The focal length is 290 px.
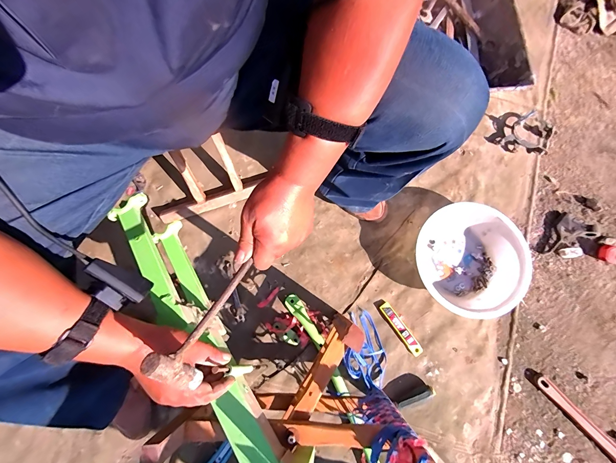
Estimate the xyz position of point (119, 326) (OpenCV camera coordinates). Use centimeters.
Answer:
(-20.9, 10.5, 32.0)

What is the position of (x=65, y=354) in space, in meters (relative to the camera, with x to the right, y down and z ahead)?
(-0.238, 0.120, 0.283)

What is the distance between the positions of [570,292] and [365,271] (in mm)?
489

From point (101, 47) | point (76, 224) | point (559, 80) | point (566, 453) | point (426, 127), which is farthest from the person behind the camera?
point (559, 80)

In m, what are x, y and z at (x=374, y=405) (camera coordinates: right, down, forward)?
(0.121, 0.315, 0.521)

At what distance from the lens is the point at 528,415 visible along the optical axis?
0.637 meters

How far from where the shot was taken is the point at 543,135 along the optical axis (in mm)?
765

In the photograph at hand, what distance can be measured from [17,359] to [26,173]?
0.207 metres

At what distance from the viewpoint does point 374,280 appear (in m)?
0.706

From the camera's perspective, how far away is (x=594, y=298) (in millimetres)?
682

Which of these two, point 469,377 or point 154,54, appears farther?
point 469,377

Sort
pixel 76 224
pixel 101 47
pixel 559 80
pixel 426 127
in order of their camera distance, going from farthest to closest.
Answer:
pixel 559 80 > pixel 76 224 > pixel 426 127 > pixel 101 47

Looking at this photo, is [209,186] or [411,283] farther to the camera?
[209,186]

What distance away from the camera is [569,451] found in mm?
615

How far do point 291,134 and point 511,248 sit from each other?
2.058ft

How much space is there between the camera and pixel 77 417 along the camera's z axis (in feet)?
1.501

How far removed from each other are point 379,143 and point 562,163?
2.396 feet

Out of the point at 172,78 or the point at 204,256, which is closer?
the point at 172,78

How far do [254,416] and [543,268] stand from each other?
28.96 inches

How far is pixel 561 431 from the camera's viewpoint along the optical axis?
2.051 ft

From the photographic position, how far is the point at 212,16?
181mm

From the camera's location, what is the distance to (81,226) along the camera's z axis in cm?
36.2

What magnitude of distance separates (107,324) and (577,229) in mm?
960
